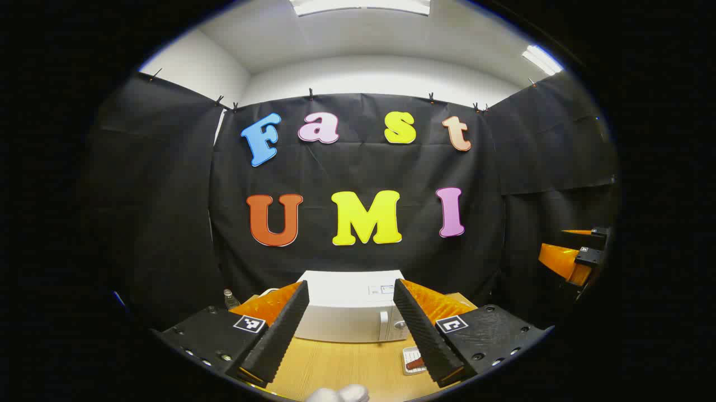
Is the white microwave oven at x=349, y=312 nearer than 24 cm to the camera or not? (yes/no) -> No
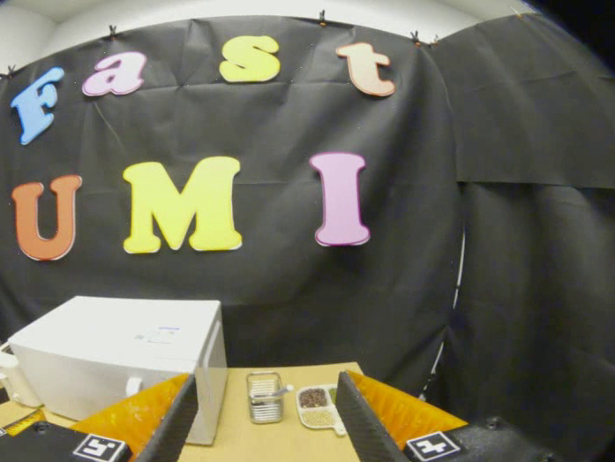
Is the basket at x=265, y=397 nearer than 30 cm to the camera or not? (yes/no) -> No
